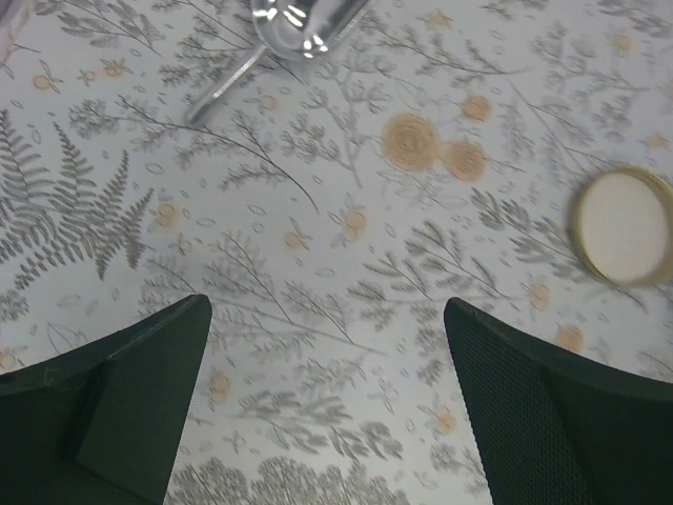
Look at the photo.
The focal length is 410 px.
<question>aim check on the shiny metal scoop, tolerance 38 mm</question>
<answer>Yes</answer>
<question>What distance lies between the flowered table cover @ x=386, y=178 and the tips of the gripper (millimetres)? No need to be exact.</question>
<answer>146</answer>
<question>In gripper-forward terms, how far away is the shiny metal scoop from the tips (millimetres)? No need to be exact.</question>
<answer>189</answer>
